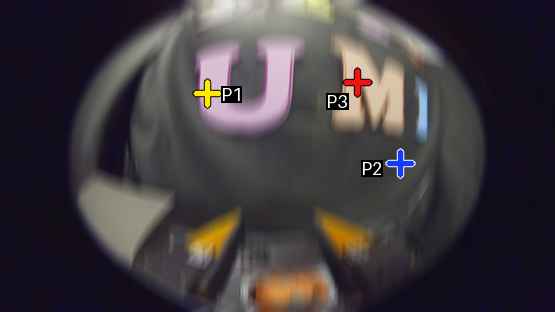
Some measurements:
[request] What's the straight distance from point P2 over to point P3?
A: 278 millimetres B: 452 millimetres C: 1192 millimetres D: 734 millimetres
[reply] B
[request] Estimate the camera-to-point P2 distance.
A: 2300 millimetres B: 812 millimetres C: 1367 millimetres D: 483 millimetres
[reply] D
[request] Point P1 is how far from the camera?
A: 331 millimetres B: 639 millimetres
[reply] A
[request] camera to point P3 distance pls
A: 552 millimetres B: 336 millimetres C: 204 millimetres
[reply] B
